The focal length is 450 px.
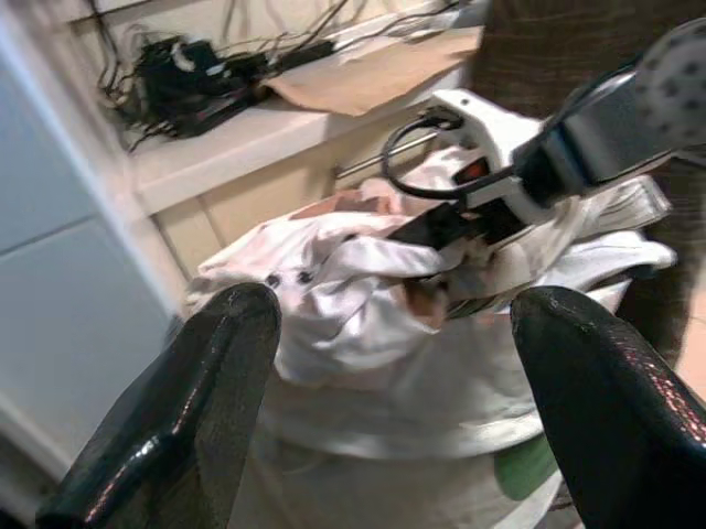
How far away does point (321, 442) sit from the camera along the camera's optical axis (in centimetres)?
34.5

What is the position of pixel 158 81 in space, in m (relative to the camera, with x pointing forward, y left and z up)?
(0.821, 0.356, 0.331)

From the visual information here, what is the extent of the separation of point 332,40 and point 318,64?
0.13 meters

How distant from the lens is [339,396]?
33.2 cm

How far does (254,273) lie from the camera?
0.35 meters

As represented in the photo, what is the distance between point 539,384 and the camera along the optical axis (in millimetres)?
90

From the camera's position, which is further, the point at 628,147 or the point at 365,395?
the point at 365,395

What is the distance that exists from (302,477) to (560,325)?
344 millimetres

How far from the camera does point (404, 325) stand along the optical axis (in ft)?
1.03

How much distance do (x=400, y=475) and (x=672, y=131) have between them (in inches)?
11.96

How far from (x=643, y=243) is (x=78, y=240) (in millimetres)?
455

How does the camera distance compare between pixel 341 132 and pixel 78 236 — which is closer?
pixel 78 236

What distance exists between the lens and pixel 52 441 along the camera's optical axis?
33.8 centimetres

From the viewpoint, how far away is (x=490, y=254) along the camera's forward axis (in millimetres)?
346

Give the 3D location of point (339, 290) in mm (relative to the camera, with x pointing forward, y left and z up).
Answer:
(318, 12, -18)

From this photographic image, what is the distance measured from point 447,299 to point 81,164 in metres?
0.26

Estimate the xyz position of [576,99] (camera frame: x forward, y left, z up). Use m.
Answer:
(0.260, -0.126, 0.094)

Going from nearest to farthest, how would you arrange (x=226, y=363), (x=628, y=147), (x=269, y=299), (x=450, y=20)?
(x=226, y=363), (x=269, y=299), (x=628, y=147), (x=450, y=20)

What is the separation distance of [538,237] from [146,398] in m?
0.37

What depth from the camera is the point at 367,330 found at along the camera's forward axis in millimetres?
306

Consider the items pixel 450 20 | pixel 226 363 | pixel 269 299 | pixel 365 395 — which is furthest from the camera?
pixel 450 20

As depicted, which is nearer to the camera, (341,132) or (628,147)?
(628,147)

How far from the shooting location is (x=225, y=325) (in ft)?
0.25
